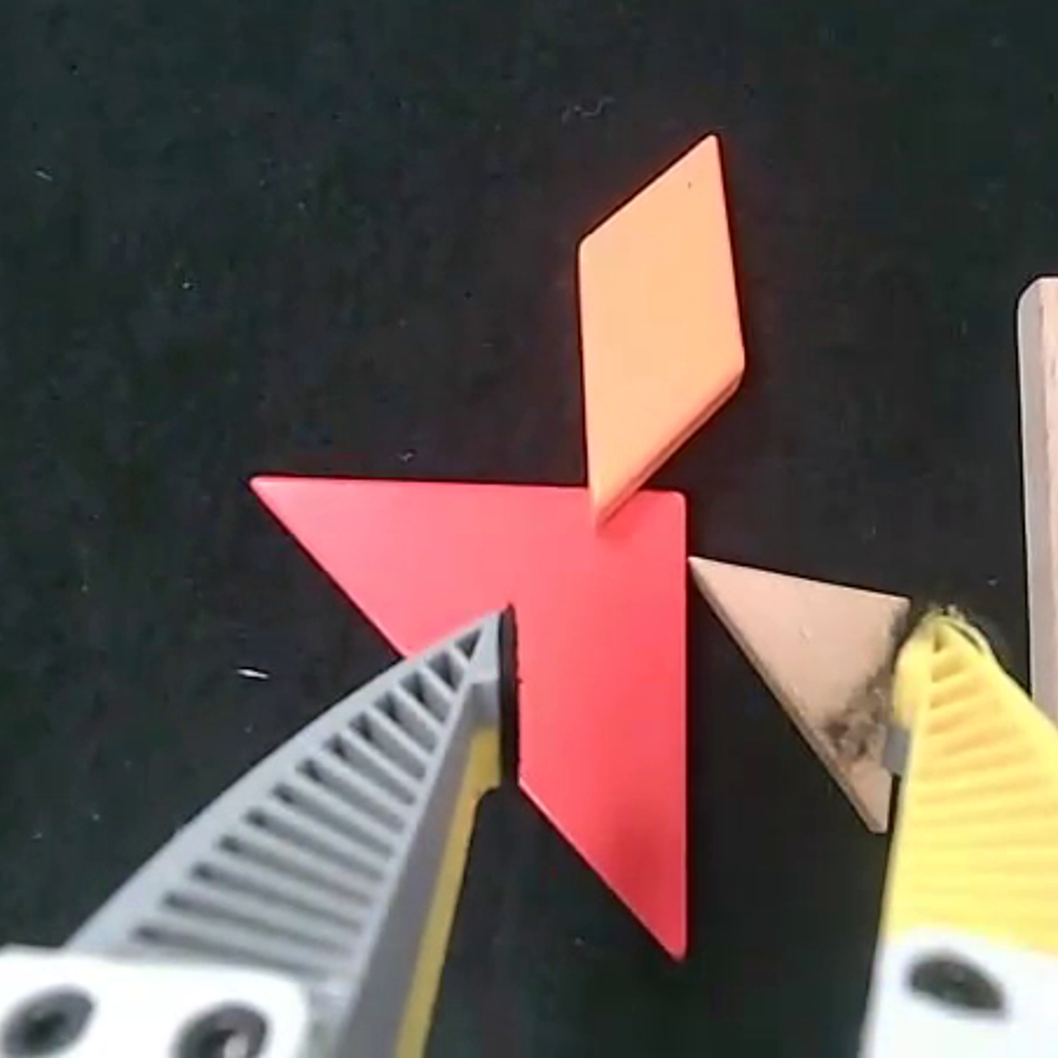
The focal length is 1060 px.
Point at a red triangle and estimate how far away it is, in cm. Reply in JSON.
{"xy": [546, 591], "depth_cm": 16.7}
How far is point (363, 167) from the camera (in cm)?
19.2
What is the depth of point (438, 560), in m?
0.168
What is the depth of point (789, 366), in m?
0.182
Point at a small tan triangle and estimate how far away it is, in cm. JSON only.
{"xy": [806, 635], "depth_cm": 16.6}
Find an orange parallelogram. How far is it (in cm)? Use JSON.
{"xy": [661, 321], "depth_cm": 17.6}
